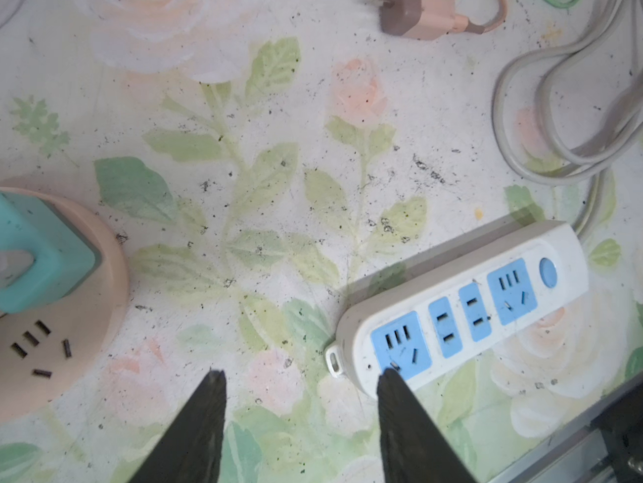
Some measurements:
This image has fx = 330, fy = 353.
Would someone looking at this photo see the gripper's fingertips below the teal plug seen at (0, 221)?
yes
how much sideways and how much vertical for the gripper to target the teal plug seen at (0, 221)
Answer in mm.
left by 108 mm and up by 29 mm
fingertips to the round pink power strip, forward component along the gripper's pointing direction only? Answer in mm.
approximately 36 mm
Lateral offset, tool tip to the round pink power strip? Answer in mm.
left by 133 mm
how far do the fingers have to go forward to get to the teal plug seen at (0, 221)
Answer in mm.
approximately 41 mm
